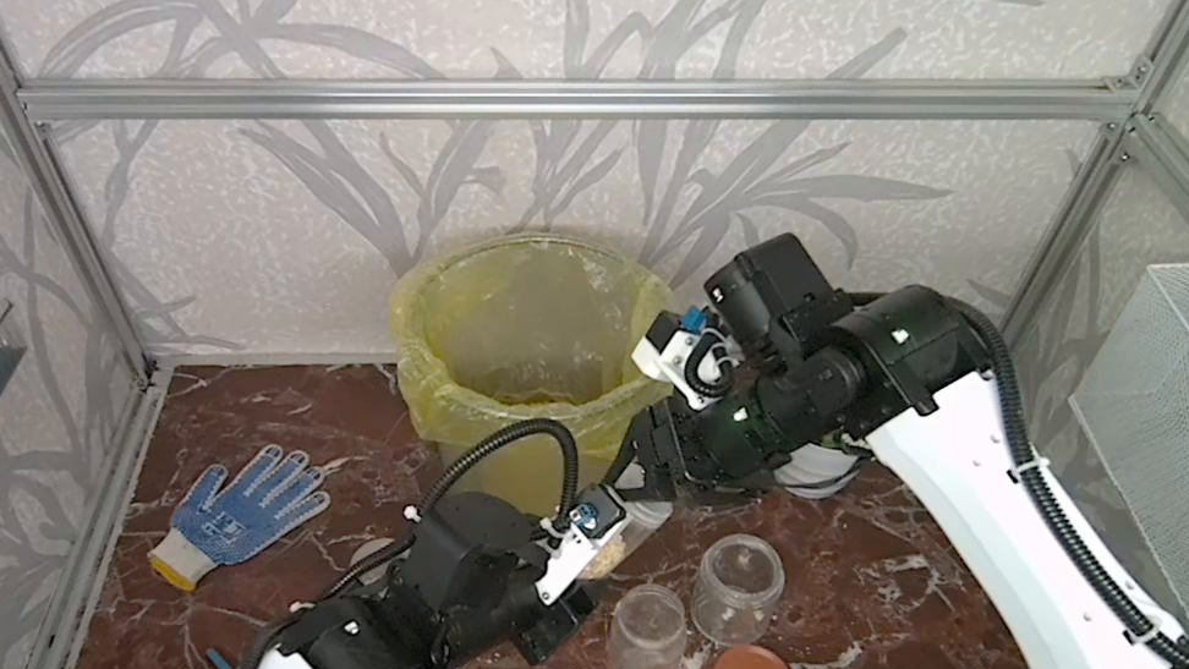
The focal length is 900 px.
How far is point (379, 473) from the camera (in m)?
1.12
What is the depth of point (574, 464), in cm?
61.0
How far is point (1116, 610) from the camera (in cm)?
45.4
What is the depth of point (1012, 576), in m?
0.48
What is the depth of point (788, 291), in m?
0.56
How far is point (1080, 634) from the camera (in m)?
0.46
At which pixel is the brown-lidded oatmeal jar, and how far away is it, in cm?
(734, 595), 89.1 cm
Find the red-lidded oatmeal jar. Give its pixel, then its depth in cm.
(645, 640), 84.2 cm
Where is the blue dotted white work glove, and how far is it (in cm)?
(218, 526), 105.9 cm
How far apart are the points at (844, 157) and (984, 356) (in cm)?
62.3
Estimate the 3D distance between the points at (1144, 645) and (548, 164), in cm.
79.1
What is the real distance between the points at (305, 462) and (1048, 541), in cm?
85.8
